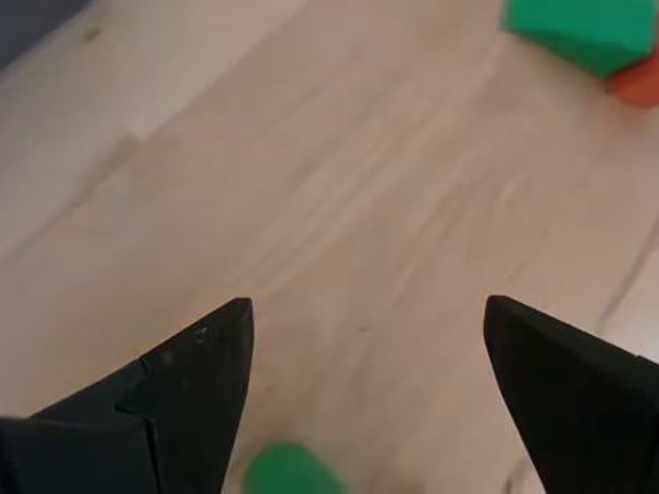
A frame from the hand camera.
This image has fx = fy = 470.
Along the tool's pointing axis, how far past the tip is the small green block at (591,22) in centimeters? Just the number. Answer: 13.2
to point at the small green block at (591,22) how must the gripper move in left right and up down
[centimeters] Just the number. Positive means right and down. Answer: 10.9, -7.5
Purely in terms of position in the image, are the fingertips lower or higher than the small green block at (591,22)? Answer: lower
